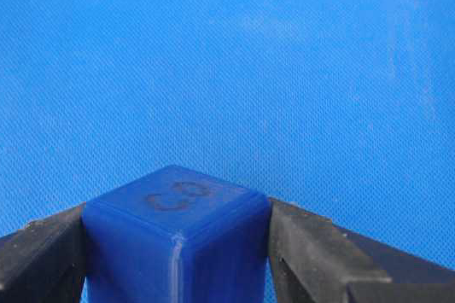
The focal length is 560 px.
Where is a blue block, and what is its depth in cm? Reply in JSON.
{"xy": [177, 236], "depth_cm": 12.0}
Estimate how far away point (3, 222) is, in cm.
19.9
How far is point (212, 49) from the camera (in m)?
0.227
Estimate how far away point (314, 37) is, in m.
0.232
